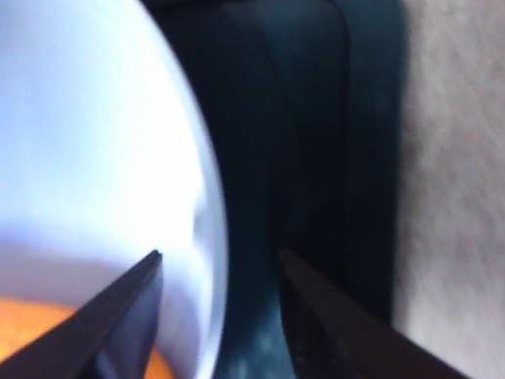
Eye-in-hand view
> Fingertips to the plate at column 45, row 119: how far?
Close to 0.078 m.
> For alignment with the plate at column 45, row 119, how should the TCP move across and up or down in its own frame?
Move the gripper 0.060 m left and 0.029 m up.
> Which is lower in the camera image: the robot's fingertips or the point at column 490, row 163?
The robot's fingertips are lower in the camera image.
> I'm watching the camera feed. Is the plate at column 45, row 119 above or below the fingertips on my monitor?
In the image, the plate at column 45, row 119 is above the fingertips.
